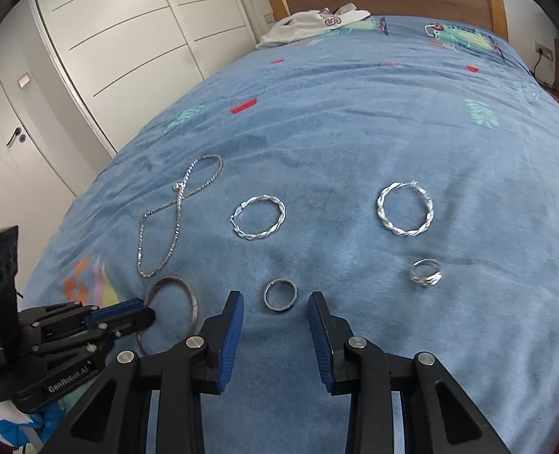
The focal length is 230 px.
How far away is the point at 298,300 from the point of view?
0.126m

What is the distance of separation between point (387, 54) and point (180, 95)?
3.518ft

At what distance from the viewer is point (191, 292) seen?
0.497 ft

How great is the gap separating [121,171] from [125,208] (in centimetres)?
19.2

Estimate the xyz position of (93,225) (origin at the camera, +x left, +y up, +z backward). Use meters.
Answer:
(0.290, 0.006, -0.282)

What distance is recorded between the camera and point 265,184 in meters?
0.192

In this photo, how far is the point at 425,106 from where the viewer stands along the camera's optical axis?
0.215 metres

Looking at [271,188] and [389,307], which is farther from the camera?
[271,188]

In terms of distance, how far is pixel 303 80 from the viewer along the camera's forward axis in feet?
1.147

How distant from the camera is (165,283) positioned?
0.164 m

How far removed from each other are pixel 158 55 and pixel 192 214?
1.229 meters

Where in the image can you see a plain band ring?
(279, 295)

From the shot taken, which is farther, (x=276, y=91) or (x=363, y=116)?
(x=276, y=91)

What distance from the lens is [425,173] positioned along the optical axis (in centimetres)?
15.1

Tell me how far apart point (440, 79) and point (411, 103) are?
16.6cm

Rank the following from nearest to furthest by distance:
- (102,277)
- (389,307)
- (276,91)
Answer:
(389,307) < (102,277) < (276,91)

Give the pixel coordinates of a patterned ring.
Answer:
[426,273]

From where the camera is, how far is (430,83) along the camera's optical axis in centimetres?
26.5

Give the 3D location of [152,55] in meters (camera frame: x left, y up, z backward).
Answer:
(0.639, 0.885, -0.821)
